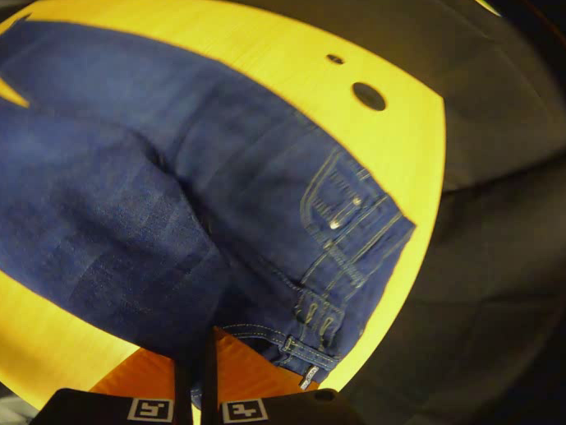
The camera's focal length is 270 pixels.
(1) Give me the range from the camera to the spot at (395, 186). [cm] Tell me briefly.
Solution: 31.8cm.
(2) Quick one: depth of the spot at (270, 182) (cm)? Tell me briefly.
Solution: 25.5cm, roughly.
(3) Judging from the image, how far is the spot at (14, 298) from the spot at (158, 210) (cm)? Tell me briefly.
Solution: Best guess: 21.6cm.
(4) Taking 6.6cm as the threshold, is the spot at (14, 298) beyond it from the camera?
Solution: Yes
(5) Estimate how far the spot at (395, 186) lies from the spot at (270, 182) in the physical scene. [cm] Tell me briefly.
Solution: Around 17.2cm, point to point.
